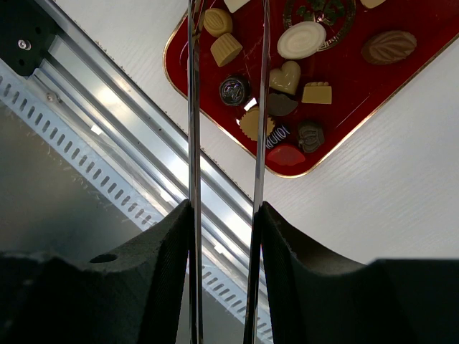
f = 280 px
What horizontal direction, left or right, takes the chocolate at pixel <234, 89> to the tray at pixel <363, 86> in this picture?
right
From the gripper's fingertips, is the tan candy at pixel <225, 48> at most 7.7 centimeters away in a straight line? Reply YES or NO.
NO
